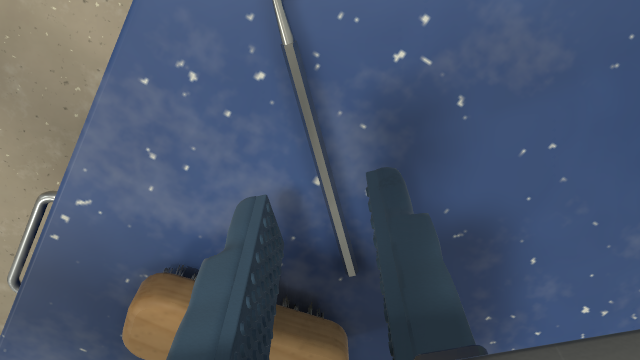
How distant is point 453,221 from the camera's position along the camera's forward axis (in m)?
0.208

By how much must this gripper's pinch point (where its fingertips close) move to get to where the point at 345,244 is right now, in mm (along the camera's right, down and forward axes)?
(10, 19, 54)

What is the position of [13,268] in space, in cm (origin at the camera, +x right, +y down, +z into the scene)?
(-20.3, 5.9, 32.0)

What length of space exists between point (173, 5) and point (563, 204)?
17.3cm

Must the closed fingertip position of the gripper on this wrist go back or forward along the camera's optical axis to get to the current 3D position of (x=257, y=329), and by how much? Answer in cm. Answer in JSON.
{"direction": "back", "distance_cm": 4.0}

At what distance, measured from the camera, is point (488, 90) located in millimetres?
181

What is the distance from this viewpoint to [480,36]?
0.565 ft

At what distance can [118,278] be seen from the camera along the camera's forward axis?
22.6cm

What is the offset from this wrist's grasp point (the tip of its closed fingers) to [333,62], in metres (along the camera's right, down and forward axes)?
(0.004, -0.052, 0.023)

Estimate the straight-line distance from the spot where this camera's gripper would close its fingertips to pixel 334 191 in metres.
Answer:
0.043

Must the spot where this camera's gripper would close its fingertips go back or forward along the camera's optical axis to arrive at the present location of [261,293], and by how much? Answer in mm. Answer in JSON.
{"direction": "back", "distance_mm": 34}

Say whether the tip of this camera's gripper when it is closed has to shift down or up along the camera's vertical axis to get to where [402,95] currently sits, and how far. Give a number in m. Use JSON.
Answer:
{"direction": "up", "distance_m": 0.041}

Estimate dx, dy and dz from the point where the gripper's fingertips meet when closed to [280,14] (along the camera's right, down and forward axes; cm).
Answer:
(-1.5, -6.6, 1.1)

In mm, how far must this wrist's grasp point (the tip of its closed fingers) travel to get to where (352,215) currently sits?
55

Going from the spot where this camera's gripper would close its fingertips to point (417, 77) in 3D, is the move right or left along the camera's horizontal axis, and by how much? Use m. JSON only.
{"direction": "right", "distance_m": 0.035}

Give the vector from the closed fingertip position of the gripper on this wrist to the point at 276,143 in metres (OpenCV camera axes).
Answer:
(-0.018, -0.024, 0.038)

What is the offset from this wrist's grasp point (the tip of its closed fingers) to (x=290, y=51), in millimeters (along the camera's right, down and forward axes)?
(-11, -54, 16)

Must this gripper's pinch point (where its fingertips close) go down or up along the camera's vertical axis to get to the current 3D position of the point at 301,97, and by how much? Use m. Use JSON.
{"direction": "up", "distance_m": 0.040}

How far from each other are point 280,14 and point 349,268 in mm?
111
